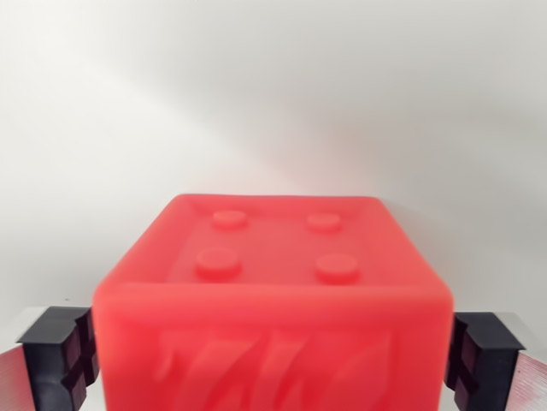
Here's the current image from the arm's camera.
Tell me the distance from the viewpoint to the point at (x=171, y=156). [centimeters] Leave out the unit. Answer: 11.3
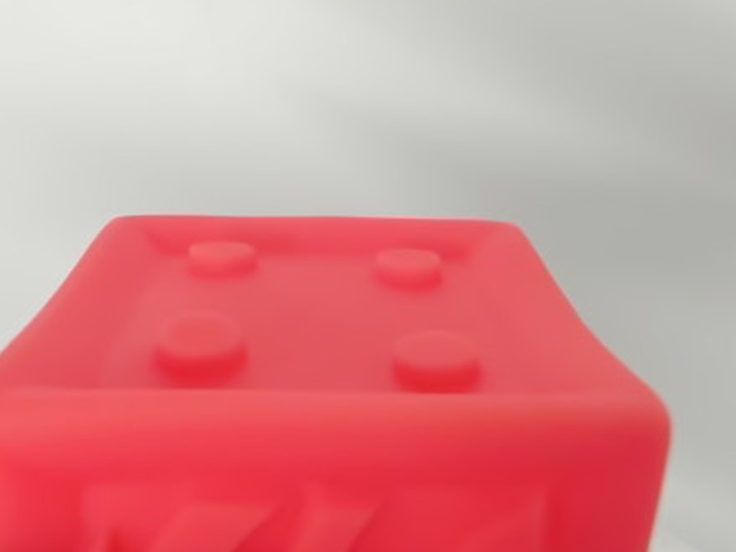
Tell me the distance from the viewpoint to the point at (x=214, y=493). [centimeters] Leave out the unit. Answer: 6.8
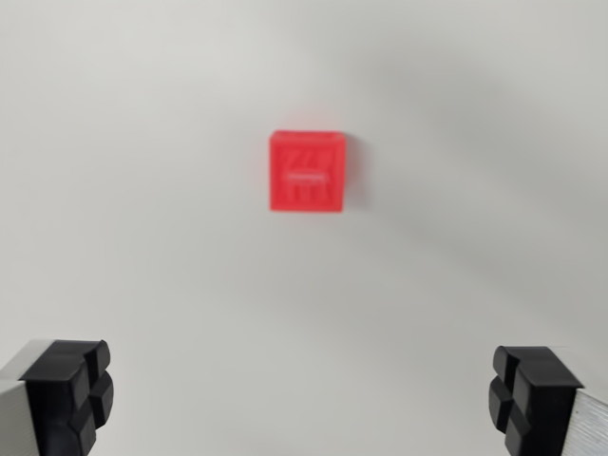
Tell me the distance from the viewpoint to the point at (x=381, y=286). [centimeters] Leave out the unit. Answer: 42.8
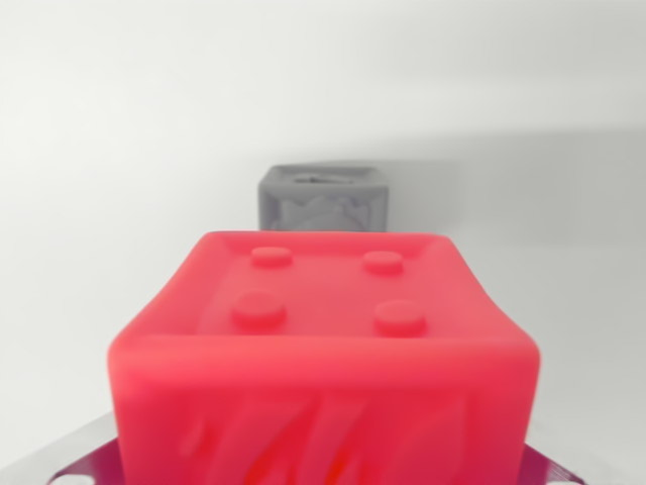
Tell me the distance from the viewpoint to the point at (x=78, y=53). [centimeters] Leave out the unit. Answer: 24.5
